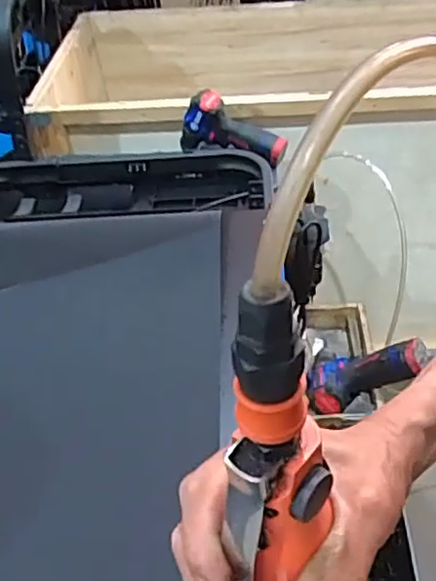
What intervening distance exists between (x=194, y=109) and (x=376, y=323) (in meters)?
0.740

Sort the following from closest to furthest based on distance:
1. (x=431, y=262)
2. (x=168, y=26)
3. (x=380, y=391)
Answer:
1. (x=380, y=391)
2. (x=431, y=262)
3. (x=168, y=26)

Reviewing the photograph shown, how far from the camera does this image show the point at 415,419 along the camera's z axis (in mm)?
345

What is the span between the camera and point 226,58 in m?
1.830

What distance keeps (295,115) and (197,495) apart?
110.9 cm

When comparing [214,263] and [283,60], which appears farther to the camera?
[283,60]

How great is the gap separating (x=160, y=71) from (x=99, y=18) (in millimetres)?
222

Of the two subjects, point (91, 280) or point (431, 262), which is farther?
point (431, 262)

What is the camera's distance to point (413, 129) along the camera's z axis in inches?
50.85

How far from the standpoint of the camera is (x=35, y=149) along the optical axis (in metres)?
1.328

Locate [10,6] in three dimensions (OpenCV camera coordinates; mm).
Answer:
(-369, -508, 1183)

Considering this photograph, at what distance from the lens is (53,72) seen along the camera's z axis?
146.0cm

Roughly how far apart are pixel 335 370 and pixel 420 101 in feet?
1.956

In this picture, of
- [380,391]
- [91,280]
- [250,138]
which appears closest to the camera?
[91,280]

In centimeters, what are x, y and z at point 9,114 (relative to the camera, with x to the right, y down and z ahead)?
(-37.9, -32.1, 120.6)

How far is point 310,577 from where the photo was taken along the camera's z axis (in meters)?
0.263

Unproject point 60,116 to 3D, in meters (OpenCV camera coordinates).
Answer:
(-0.310, -0.346, 1.308)

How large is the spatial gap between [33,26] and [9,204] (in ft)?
2.381

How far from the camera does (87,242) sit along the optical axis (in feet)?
2.658

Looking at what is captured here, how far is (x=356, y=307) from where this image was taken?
1.143 meters

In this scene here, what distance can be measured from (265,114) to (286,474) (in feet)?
3.687

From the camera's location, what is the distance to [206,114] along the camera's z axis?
119.5cm

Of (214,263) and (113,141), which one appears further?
(113,141)
